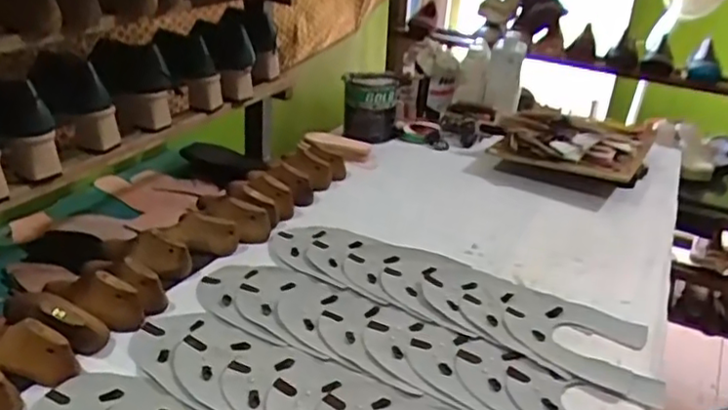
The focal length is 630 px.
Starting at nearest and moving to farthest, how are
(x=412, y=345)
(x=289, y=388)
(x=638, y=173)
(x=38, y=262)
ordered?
(x=289, y=388), (x=412, y=345), (x=38, y=262), (x=638, y=173)

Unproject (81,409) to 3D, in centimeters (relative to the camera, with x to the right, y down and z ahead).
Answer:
(-28.0, 20.2, 62.4)

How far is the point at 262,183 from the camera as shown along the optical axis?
987 millimetres

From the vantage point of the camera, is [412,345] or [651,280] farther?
[651,280]

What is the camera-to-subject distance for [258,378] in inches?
26.72

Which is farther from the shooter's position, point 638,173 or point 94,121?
point 638,173

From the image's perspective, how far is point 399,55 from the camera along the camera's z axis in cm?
192.8

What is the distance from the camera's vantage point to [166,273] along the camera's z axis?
0.812m

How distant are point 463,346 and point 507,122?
64.1 cm

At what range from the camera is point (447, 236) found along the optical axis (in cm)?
115.0

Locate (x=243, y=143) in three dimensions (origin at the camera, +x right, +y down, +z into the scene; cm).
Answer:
(-28.2, -14.3, 147.6)

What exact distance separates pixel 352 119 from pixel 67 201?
0.630 meters

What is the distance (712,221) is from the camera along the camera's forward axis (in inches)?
58.83

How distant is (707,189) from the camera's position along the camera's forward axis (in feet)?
5.059

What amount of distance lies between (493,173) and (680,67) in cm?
75.7

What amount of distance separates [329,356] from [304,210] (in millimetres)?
364

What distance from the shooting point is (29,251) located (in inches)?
43.86

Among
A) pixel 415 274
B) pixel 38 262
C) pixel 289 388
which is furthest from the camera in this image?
pixel 38 262

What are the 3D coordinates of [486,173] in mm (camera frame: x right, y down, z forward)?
(235, -61, 1209)

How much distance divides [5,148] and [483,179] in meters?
0.778

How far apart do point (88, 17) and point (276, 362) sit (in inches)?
19.81

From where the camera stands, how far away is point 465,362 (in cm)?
72.6

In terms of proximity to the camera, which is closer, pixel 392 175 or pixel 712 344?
pixel 392 175
